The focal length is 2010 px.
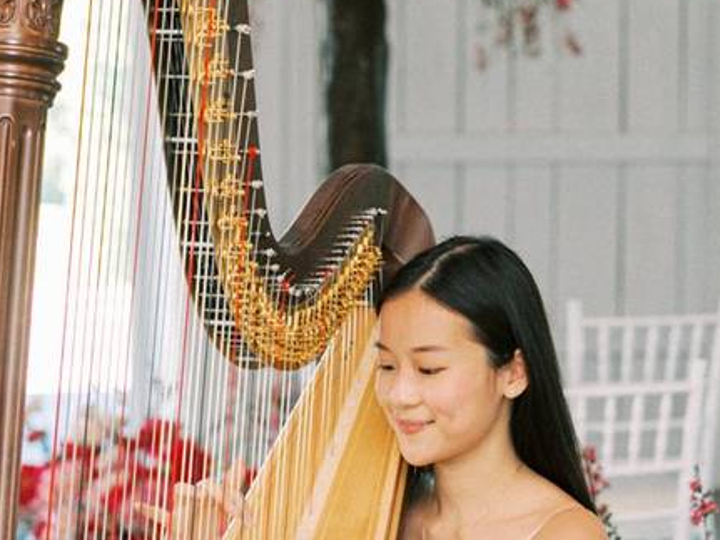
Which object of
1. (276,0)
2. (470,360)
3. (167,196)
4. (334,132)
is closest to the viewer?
(167,196)

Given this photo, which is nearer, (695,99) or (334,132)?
(334,132)

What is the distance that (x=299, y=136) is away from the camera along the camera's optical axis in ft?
20.4

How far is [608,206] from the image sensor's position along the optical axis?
21.6ft

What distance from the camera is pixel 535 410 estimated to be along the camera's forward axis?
1.97 m

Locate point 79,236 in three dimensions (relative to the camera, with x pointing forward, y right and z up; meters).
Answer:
(1.20, -0.17, 0.02)

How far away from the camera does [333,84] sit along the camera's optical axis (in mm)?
4614

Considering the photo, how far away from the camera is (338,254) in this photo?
203 cm

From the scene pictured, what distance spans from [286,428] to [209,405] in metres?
0.19

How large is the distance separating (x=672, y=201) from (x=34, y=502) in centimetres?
382

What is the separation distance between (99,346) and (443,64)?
5.24 m

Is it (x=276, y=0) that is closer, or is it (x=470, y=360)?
(x=470, y=360)

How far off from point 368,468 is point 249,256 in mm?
461

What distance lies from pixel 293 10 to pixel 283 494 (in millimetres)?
4239

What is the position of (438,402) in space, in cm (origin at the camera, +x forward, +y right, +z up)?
(190, 7, -12)

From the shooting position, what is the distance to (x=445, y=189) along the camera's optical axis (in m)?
6.46

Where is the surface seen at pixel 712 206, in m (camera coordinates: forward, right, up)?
(6.67, 1.17, 0.21)

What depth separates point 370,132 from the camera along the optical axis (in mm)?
4607

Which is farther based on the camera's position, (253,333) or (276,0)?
(276,0)

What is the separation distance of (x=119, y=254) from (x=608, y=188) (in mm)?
5274

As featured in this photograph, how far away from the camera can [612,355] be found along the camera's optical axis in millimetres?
6492

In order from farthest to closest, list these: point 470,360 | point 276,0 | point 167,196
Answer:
point 276,0 > point 470,360 > point 167,196

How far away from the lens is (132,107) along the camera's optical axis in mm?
1414
